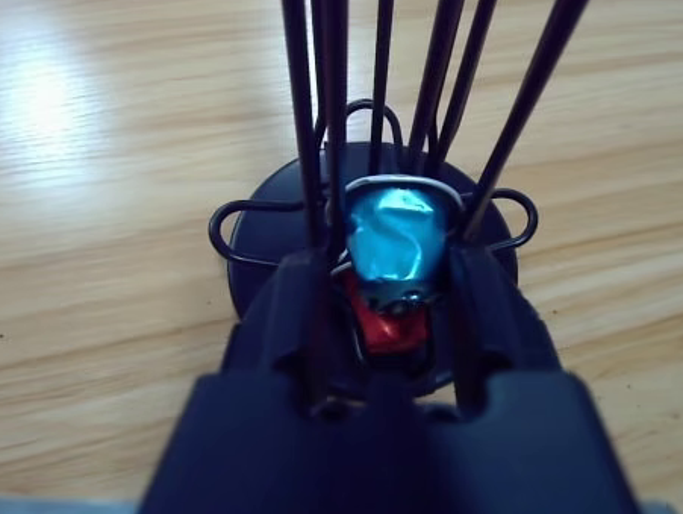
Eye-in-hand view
Point column 626, row 404 appears at a camera distance of 148 mm.
The camera's distance to point column 24, row 404 comes out to 152 mm.
From the lens, point column 227, row 150 is about 202 mm away.
